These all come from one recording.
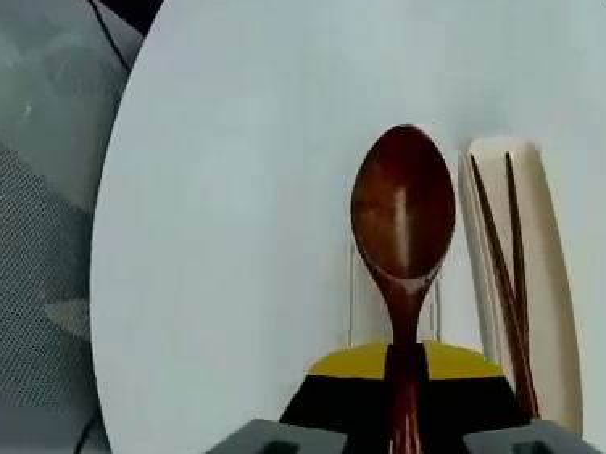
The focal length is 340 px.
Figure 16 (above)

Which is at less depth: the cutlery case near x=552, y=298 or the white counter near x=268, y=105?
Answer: cutlery case
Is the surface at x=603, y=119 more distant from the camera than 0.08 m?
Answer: Yep
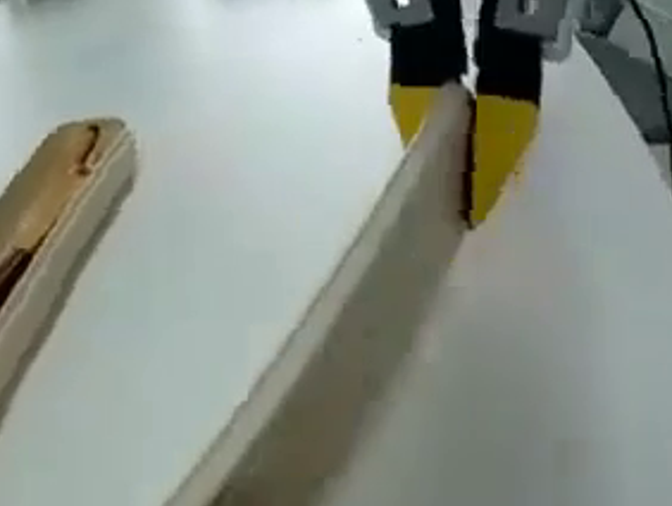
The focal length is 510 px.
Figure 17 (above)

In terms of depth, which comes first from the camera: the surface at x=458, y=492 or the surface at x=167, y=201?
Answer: surface at x=458, y=492
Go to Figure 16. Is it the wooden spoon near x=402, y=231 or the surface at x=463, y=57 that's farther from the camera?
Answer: surface at x=463, y=57
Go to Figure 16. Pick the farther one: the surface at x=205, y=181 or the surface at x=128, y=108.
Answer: surface at x=128, y=108
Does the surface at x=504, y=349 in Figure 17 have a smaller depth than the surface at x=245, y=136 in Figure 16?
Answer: Yep
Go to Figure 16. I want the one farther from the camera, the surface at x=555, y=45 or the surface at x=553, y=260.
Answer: surface at x=555, y=45
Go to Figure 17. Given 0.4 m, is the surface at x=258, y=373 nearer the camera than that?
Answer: Yep
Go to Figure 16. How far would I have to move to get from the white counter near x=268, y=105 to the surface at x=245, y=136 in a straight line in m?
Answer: 0.029
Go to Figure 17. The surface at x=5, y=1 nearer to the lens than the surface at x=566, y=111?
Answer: Nope
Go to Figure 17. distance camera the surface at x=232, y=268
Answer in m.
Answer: 0.194
